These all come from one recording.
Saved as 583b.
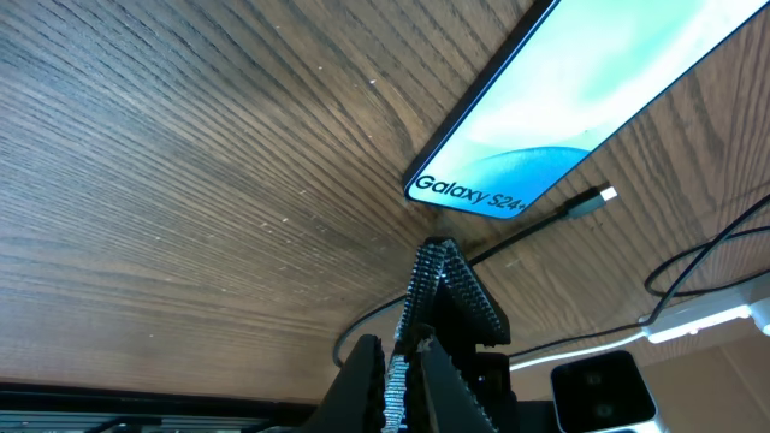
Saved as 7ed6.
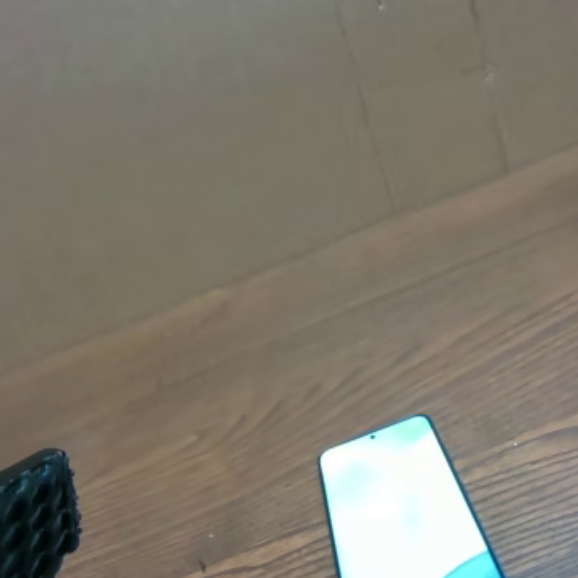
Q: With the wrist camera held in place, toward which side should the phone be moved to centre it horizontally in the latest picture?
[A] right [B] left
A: B
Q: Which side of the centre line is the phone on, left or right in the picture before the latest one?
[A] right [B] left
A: A
